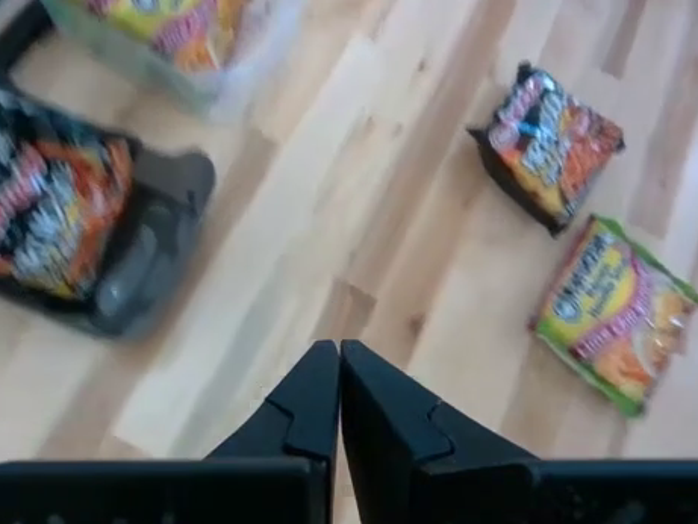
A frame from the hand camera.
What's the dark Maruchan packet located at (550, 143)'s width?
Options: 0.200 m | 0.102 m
0.102 m
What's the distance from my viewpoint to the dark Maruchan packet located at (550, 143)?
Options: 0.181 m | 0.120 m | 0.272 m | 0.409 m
0.409 m
